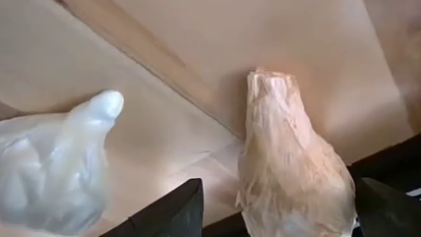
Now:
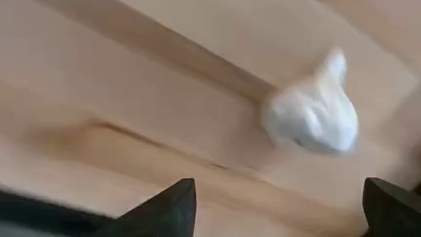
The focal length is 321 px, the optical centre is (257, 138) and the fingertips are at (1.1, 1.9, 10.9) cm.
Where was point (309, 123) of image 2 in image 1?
[9, 191]
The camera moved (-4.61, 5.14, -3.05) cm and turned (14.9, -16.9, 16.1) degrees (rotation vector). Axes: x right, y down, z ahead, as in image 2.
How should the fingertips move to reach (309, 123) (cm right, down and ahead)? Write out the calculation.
Same point in image 1: (9, 191)
Lens distortion: small
Corrected for the turn = (9, 191) rotated by (-14.9, 16.9, -16.1) degrees = (151, 319)
Shift in y = 319 - 123 = 196 px
Pixels from centre = 319 - 138 = 181 px
Depth = (focal length * move down - pixels from centre * move ahead) / shift = (321 * 5.14 - 181 * (-3.05)) / 196 = (1649.94 - (-552.05)) / 196 = 2201.99 / 196 = 11.2 cm
Right of the camera = (x - centre x) * depth / focal length = (309 - 257) * 11.2 / 321 = 1.8 cm
Down from the camera = (y - centre y) * depth / focal length = (123 - 138) * 11.2 / 321 = -0.5 cm
Offset = (right, down, depth) - fingertips = (1.8, -0.5, 11.2) - (1.1, 1.9, 10.9) = (0.7, -2.4, 0.3) cm
Would closing now pinch that exact spot? no
